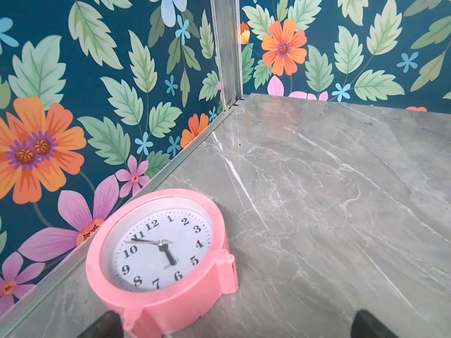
| the pink clock near (162,257) left/right of gripper | Left |
| the pink clock near (162,257) approach depth from the gripper tips | 7.5 centimetres |
